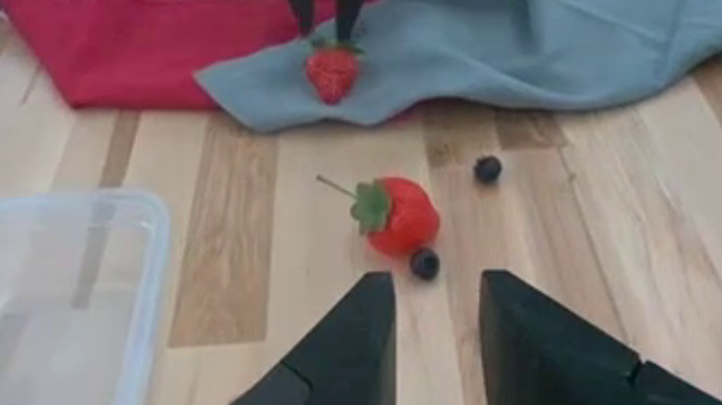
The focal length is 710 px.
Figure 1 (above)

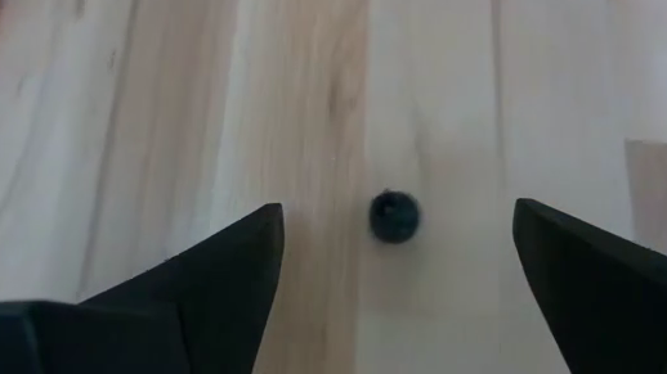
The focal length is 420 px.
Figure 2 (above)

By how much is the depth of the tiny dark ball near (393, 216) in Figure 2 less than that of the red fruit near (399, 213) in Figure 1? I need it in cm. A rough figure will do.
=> 22
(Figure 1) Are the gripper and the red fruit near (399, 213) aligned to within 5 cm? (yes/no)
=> No.
